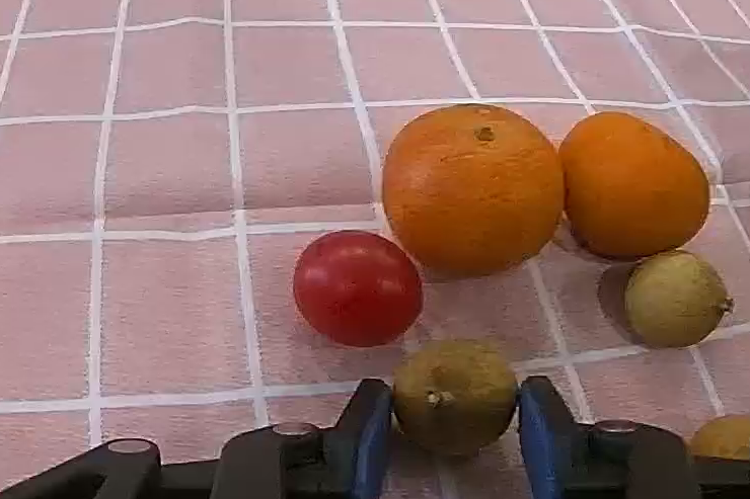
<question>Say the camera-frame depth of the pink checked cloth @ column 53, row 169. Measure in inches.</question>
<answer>~7.5 in</answer>
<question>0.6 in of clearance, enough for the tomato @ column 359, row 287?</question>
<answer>nope</answer>
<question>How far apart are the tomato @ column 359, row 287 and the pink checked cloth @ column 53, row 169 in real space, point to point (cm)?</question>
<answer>~9.9 cm</answer>
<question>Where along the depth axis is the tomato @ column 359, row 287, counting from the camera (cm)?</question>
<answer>~16.9 cm</answer>
